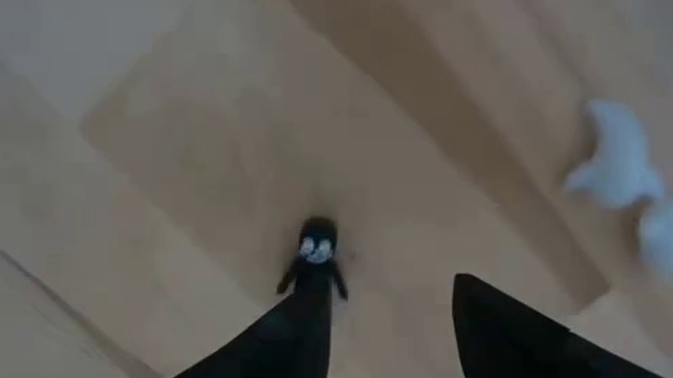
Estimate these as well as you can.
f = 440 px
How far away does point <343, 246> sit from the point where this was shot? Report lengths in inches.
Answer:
The depth is 5.4 in.
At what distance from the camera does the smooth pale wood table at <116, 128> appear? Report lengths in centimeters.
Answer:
About 12.8 cm.
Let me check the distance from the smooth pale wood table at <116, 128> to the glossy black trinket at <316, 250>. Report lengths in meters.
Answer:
Around 0.066 m.
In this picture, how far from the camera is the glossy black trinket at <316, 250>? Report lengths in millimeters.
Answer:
Somewhere near 129 mm.
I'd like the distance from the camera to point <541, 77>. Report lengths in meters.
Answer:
That's 0.123 m.
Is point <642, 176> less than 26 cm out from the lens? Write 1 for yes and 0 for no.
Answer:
1
